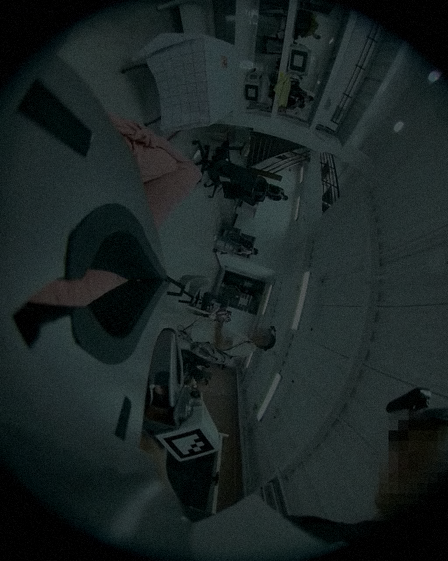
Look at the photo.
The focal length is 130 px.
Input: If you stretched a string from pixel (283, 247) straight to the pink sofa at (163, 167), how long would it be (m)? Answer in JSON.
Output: {"value_m": 4.66}
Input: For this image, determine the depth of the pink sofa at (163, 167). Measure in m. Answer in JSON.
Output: {"value_m": 0.30}
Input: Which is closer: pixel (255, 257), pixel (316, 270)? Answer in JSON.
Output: {"value": "pixel (316, 270)"}
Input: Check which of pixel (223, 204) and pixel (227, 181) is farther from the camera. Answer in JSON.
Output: {"value": "pixel (223, 204)"}
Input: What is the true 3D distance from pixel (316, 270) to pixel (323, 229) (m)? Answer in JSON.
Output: {"value_m": 1.07}
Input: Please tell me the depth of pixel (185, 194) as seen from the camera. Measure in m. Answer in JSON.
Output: {"value_m": 0.50}
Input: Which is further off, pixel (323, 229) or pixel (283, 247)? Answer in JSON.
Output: {"value": "pixel (283, 247)"}
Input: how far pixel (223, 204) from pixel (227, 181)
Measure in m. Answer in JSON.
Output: {"value_m": 1.86}
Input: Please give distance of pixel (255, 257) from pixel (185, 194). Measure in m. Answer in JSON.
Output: {"value_m": 4.06}
